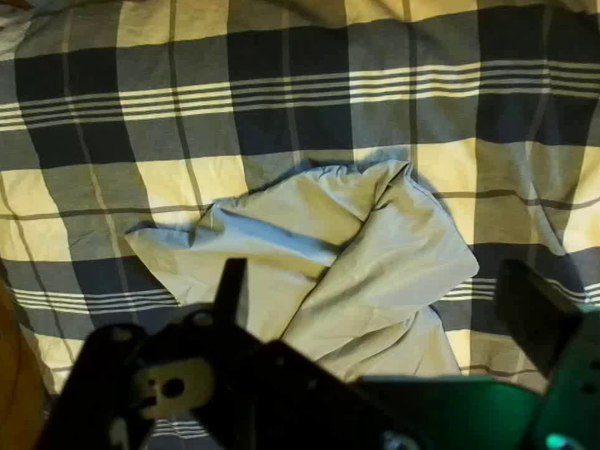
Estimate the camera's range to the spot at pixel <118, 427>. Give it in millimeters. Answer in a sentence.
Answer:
By my estimate, the spot at pixel <118, 427> is 81 mm from the camera.
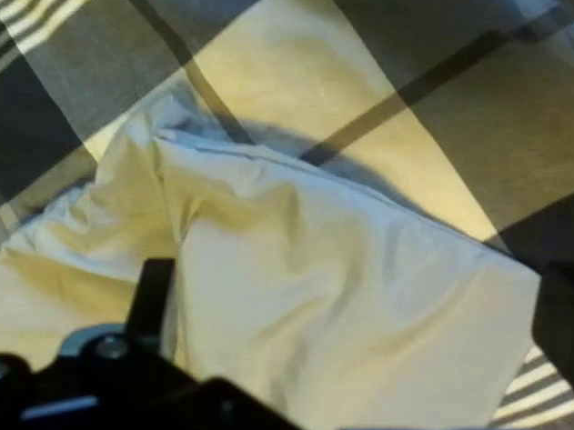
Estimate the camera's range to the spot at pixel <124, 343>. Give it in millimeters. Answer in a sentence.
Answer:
By my estimate, the spot at pixel <124, 343> is 115 mm from the camera.
